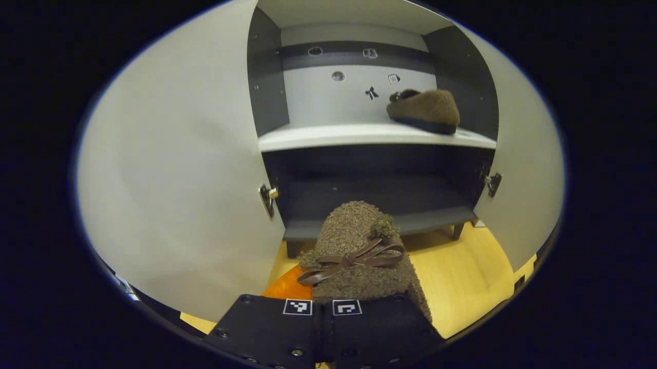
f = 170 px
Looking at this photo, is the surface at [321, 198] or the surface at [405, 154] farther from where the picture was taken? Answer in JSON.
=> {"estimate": "surface at [405, 154]"}
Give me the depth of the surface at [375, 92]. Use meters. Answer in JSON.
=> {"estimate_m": 0.427}
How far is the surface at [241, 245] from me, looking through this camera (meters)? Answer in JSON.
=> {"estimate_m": 0.182}
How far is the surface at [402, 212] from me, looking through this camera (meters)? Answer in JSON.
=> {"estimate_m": 0.329}
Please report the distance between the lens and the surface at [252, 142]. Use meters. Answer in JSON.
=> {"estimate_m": 0.227}
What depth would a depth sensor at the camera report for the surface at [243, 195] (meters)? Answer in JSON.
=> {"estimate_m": 0.200}
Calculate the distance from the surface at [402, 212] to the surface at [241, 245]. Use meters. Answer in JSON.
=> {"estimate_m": 0.313}
